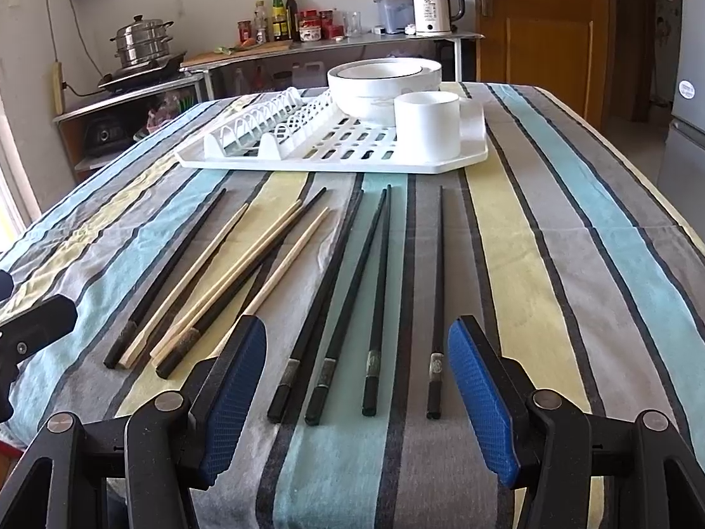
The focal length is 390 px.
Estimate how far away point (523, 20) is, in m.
1.440
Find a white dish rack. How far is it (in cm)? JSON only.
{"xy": [333, 136], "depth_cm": 49.1}
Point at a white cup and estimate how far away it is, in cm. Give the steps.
Position in the image: (425, 116)
Endpoints: (396, 128), (460, 126)
Span in the image = sqrt((460 - 396)^2 + (128 - 126)^2) = 64 px
True span: about 6.4 cm
Distance = focal length * true span / span in the image = 390 * 6.4 / 64 = 39.0 cm
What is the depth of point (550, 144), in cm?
44.0
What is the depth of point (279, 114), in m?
0.579
